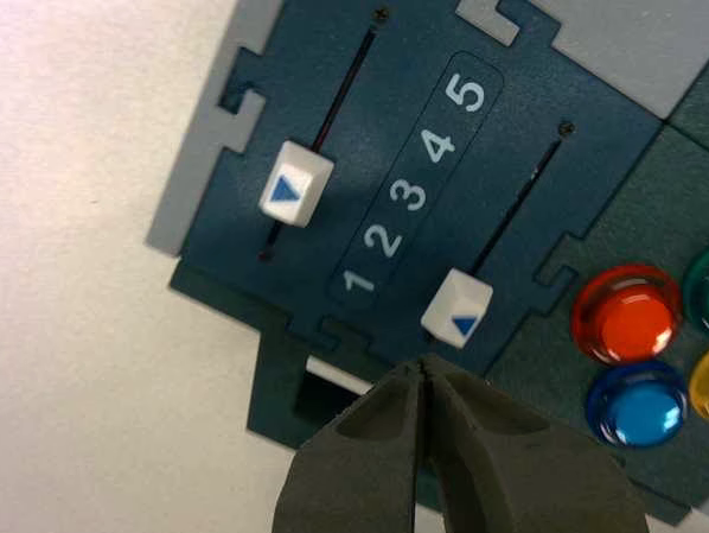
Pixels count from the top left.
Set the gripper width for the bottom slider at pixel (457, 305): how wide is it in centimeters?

1.5cm

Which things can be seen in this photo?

A dark panel with two white sliders and printed numbers, several colourful round buttons, grey edge pieces, a pale surface and a dark gripper.

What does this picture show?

A dark gripper is over a panel of interlocking pieces on a pale surface, with two white sliders beside the numbers 1 to 5 and colourful round buttons at the right.

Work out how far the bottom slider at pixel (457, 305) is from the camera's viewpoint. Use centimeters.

14.1cm

